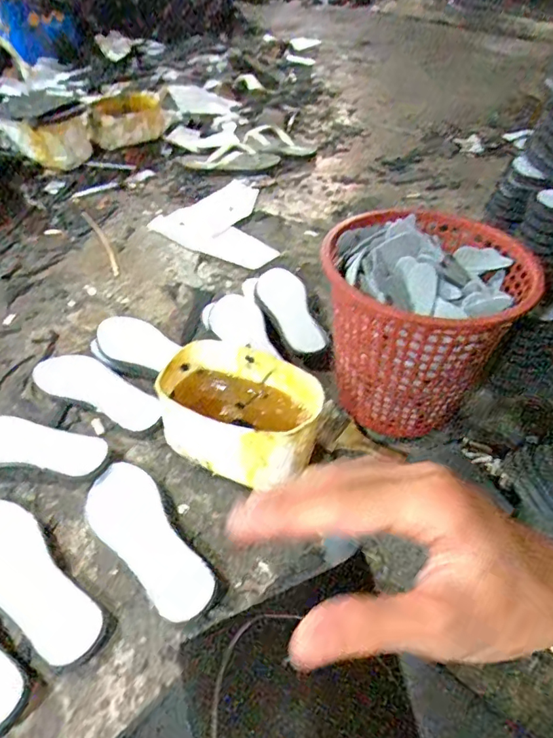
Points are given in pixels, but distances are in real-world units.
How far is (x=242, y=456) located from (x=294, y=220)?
710 mm

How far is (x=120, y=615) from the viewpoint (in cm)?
55.5

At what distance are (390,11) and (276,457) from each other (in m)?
2.45

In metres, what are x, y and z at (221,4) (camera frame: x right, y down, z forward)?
(-0.191, -1.253, 1.754)

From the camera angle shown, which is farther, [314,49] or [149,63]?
[314,49]

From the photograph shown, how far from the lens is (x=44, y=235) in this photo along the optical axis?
1.06m

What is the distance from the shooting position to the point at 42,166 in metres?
1.22

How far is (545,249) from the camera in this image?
66.5 cm

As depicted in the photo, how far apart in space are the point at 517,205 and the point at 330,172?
0.75m

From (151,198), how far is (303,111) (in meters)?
0.66

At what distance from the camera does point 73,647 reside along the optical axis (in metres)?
0.53

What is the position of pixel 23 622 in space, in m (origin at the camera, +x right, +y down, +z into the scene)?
(-0.262, 0.264, 0.529)

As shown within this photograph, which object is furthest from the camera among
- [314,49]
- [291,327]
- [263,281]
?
[314,49]

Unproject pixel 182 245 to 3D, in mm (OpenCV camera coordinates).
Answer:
(-202, -265, 1094)

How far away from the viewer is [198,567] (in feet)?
1.86

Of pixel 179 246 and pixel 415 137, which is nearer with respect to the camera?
pixel 179 246

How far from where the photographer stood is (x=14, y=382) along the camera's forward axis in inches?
30.60

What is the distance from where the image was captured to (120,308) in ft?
3.02

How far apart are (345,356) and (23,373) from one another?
1.635ft

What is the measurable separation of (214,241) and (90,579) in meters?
0.74

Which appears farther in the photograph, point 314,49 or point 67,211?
point 314,49

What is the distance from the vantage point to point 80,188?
1220mm

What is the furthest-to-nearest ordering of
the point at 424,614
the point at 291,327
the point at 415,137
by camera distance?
the point at 415,137 → the point at 291,327 → the point at 424,614
